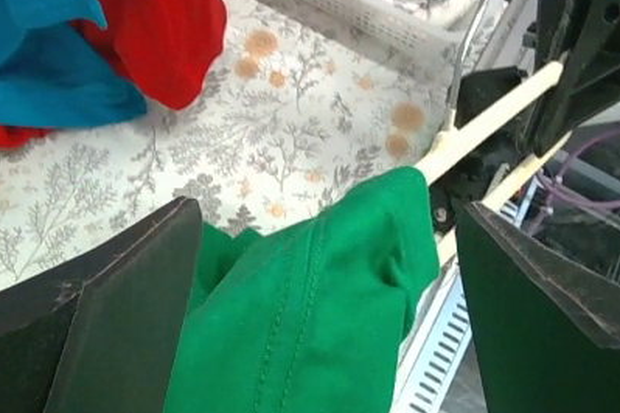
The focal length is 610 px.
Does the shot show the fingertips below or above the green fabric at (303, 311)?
above
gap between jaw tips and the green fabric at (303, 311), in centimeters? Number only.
2.9
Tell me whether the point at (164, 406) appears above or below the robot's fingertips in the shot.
below
